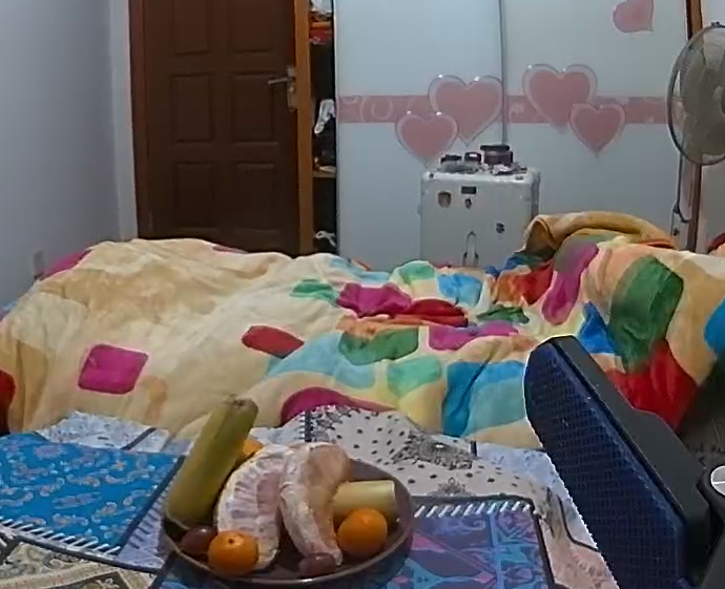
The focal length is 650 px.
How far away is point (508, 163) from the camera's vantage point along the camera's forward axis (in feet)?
6.834

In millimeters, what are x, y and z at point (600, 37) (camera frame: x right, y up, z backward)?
(915, 896, -2165)

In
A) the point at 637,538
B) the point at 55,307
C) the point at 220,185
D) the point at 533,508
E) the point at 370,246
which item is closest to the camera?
the point at 637,538

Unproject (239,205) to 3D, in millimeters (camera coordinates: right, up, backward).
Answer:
(-583, 420, -3019)

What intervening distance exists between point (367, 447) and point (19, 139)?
6.533 feet

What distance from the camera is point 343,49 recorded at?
2.255 meters

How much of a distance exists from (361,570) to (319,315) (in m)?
0.711

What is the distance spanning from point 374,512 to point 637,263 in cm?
65.1

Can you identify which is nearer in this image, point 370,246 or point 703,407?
point 703,407

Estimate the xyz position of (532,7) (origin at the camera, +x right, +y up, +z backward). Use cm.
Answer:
(65.1, 100.3, -215.1)

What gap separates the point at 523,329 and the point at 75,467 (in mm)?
798

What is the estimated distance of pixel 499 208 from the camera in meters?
1.977

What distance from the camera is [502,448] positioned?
765 millimetres

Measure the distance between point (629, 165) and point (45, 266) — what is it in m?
2.291

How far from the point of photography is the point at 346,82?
7.511 ft

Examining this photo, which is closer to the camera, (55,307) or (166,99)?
(55,307)

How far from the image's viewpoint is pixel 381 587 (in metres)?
0.440

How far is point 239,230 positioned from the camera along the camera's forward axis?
305.2 centimetres

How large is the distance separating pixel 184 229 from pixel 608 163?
6.472 feet

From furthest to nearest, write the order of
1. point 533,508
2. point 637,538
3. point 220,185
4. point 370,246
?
point 220,185 > point 370,246 > point 533,508 > point 637,538

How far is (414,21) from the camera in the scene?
86.78 inches

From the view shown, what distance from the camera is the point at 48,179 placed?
7.657 ft

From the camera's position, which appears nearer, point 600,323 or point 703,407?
point 703,407
